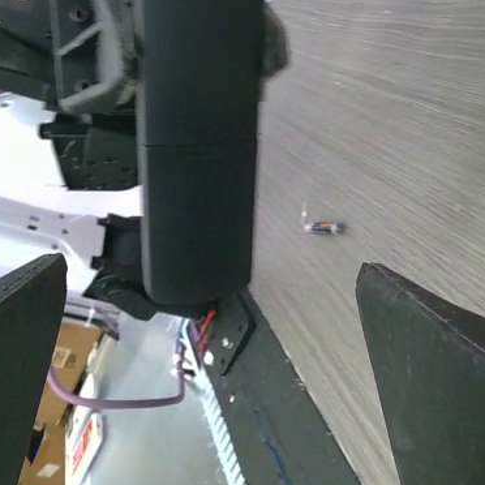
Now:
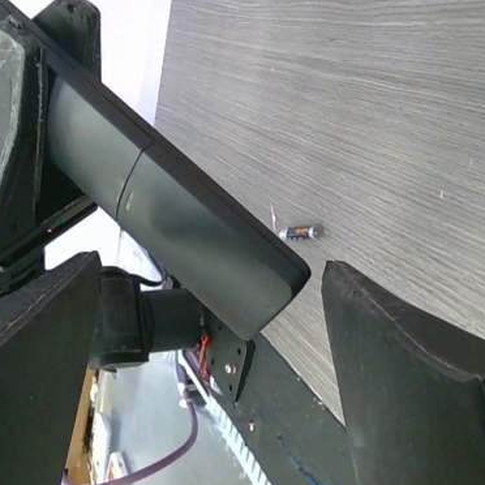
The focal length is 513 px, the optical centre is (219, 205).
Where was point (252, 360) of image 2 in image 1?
[249, 339]
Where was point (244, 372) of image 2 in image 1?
[239, 349]
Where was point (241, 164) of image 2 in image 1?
[288, 163]
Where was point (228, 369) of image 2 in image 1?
[225, 343]
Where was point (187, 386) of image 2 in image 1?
[181, 359]
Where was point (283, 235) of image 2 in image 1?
[308, 228]
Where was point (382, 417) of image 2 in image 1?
on the gripper
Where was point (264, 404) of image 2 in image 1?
[249, 380]
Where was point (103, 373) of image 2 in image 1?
[106, 339]
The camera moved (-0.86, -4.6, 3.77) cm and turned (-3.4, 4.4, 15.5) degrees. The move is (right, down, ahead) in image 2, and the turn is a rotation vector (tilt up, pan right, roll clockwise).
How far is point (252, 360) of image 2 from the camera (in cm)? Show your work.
Match in image 1: (249, 339)
Lens distortion: small
Corrected for the turn = (249, 339) rotated by (3.4, -4.4, -15.5) degrees = (240, 299)
Shift in y = 299 − 360 = -61 px
Pixels from centre = 299 − 205 = 94 px
Depth = (focal length × move down − pixels from centre × move ahead) ÷ shift = (513 × (-4.6) − 94 × 3.77) ÷ (-61) = (-2359.8 − 354.38) ÷ (-61) = -2714.18 ÷ (-61) = 44.5 cm
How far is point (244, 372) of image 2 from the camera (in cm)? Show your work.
Match in image 1: (239, 349)
Lens distortion: small
Corrected for the turn = (239, 349) rotated by (3.4, -4.4, -15.5) degrees = (233, 312)
Shift in y = 312 − 372 = -60 px
Pixels from centre = 312 − 205 = 107 px
Depth = (focal length × move down − pixels from centre × move ahead) ÷ shift = (513 × (-4.6) − 107 × 3.77) ÷ (-60) = (-2359.8 − 403.39) ÷ (-60) = -2763.19 ÷ (-60) = 46.1 cm
